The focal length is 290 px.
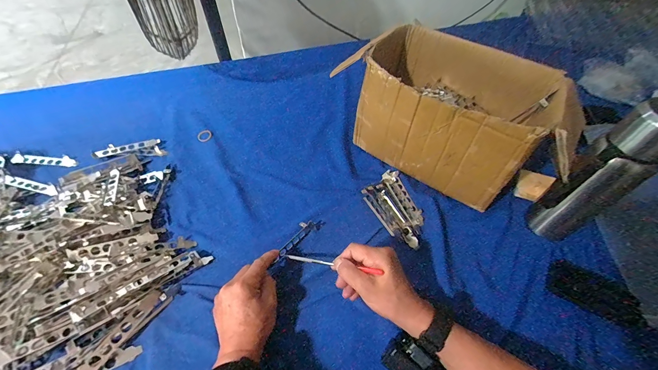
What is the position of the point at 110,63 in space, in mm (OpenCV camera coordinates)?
(-1702, -942, 2276)

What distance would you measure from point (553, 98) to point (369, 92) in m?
0.288

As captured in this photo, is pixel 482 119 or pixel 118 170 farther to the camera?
pixel 118 170

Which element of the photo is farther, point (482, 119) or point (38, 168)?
point (38, 168)

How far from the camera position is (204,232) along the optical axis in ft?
1.655

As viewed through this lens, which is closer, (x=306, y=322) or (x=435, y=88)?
(x=306, y=322)

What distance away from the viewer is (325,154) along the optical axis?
615 millimetres

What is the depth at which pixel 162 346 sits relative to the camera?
0.399 m

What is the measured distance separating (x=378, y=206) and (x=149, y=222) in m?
0.400

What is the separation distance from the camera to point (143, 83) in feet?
2.611

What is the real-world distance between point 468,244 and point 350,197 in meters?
0.218

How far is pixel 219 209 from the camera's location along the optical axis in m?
0.532

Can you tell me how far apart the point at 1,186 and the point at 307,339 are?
0.632 m

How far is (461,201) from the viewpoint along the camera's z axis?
0.539 metres

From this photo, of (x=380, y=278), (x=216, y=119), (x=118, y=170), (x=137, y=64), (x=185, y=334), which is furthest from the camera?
(x=137, y=64)

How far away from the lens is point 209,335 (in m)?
0.409

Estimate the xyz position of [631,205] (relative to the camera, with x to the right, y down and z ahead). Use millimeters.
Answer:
(443, 30, 429)

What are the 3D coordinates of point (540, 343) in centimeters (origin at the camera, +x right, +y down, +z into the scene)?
(29.8, 22.3, 41.2)

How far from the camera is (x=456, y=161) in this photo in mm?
485

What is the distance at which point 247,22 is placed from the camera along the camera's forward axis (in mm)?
1059

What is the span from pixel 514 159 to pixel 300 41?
92.2cm

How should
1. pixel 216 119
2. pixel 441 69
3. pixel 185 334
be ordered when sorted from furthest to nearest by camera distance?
pixel 216 119 → pixel 441 69 → pixel 185 334

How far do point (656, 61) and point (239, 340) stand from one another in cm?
103.5
